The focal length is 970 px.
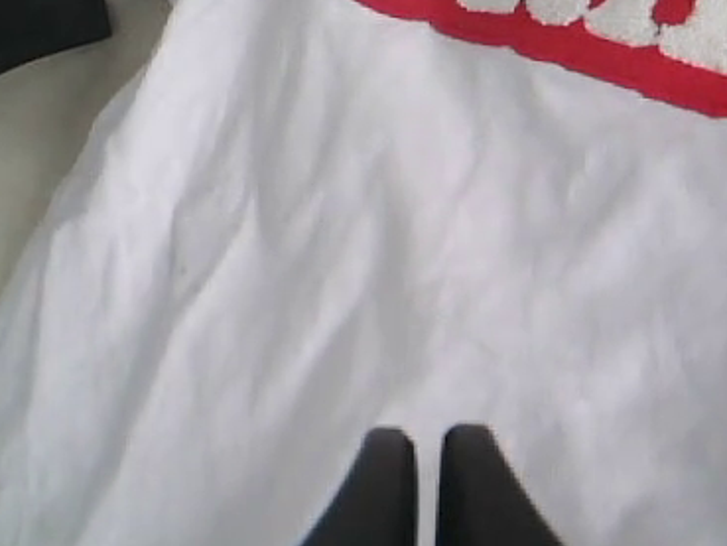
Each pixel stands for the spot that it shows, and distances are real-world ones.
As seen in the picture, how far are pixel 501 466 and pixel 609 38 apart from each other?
227 millimetres

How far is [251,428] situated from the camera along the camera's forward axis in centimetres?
33.2

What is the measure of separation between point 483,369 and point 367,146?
0.09 m

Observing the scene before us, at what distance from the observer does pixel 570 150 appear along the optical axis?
0.30 m

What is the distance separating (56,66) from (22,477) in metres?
0.17

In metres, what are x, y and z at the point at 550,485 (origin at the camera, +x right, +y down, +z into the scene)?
(0.055, 0.062, 0.283)

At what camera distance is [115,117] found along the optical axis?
1.225ft

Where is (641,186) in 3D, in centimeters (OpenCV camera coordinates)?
(8.5, -2.6, 29.1)

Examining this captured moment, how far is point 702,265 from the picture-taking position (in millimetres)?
278

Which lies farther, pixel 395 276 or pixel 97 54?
pixel 97 54

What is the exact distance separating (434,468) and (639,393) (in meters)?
0.19

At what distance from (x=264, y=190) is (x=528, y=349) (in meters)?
0.12

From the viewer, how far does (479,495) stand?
3.82 inches

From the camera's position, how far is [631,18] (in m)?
0.30

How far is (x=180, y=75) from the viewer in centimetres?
36.9

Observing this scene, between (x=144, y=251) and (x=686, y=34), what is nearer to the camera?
(x=686, y=34)

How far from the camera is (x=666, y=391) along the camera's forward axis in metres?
0.28

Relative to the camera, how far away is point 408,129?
0.33m

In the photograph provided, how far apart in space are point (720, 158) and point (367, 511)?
22.4 cm

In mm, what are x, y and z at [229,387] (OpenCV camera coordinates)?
(-46, 39, 339)
